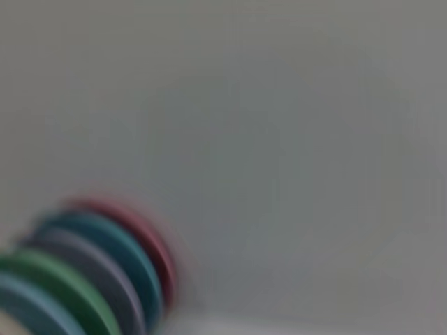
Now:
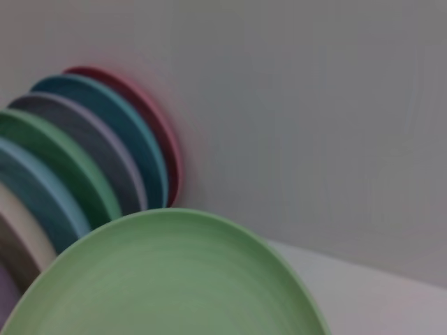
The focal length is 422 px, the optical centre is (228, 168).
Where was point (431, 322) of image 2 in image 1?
out of view
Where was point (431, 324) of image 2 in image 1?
out of view
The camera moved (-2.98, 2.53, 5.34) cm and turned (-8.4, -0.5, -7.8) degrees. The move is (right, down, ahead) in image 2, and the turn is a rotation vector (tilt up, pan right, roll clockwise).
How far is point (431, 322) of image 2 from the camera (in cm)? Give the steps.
In image 1: out of view, so can't triangulate
Depth ≈ 37.2 cm
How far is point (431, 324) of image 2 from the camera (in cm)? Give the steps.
In image 1: out of view, so can't triangulate
Depth ≈ 37.2 cm
